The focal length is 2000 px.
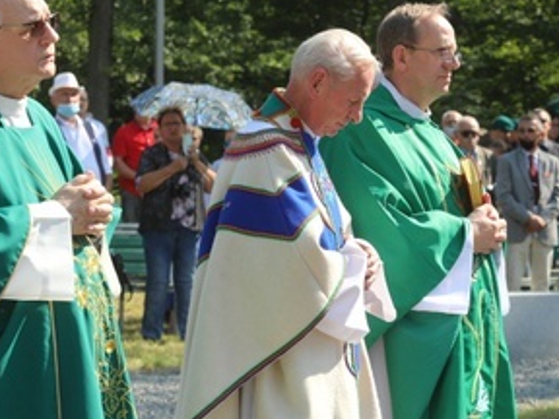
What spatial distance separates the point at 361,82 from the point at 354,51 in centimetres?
9

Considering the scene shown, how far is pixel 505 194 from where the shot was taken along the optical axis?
17794 mm

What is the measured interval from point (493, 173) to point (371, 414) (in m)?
14.2

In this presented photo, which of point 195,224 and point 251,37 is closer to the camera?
point 195,224

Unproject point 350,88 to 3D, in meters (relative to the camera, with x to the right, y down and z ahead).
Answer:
(0.19, -0.32, 5.35)

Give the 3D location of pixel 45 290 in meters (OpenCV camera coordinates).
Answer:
(-0.54, 0.19, 4.66)

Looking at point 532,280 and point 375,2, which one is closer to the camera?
point 532,280

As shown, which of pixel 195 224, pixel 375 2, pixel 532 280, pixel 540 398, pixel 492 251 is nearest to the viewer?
pixel 492 251

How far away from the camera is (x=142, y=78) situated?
4045 cm

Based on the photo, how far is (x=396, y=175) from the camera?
20.0 ft

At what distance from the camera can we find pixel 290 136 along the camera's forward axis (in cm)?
539

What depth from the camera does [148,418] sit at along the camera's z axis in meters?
11.8

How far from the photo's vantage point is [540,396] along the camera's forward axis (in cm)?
1316

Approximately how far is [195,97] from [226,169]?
16429 mm

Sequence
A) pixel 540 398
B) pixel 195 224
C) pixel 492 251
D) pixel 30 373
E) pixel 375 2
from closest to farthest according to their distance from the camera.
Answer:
pixel 30 373 < pixel 492 251 < pixel 540 398 < pixel 195 224 < pixel 375 2

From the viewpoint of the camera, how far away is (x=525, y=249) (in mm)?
18277

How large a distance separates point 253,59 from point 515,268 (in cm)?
2317

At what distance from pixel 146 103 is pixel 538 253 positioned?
4976 mm

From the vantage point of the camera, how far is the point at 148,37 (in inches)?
1604

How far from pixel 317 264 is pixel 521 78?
1483 inches

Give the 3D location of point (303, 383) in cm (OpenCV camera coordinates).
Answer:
(6, 46, 527)

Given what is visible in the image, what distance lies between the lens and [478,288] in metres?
6.39
